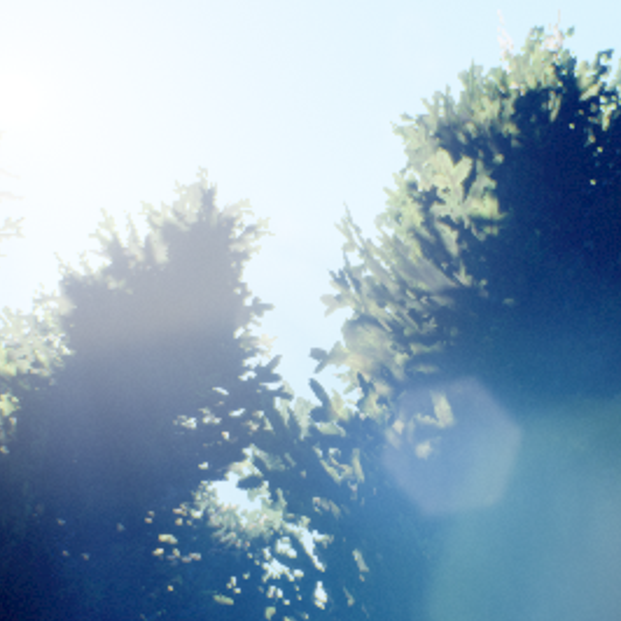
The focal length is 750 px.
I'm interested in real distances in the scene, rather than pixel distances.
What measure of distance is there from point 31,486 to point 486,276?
5.93 m

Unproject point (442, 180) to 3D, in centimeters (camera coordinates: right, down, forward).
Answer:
(178, -169, 994)

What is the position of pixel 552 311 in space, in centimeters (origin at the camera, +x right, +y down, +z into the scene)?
(285, 2, 860)

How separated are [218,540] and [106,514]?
26.2 meters

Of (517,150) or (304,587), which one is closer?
(304,587)

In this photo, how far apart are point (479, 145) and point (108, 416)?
634cm

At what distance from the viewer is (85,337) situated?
10245 millimetres

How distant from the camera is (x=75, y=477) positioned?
9.24 m

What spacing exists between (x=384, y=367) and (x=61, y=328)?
4355 mm

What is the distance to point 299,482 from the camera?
766cm

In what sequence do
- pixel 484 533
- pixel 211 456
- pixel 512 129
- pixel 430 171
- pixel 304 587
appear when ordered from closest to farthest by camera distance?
1. pixel 484 533
2. pixel 304 587
3. pixel 211 456
4. pixel 512 129
5. pixel 430 171

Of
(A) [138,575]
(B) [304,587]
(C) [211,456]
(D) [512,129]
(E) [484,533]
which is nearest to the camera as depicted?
(E) [484,533]

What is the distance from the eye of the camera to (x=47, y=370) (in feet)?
31.8

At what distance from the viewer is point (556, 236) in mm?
9623

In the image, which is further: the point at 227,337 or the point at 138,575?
the point at 227,337

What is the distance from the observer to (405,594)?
21.7ft

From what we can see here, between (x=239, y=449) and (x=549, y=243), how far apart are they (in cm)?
493

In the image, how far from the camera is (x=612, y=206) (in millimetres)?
8926

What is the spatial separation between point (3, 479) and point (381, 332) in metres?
4.71

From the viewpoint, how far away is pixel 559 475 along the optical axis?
6.15 meters

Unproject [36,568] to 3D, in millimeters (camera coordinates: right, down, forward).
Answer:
(-3016, 2873, 8297)

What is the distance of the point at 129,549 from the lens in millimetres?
7504
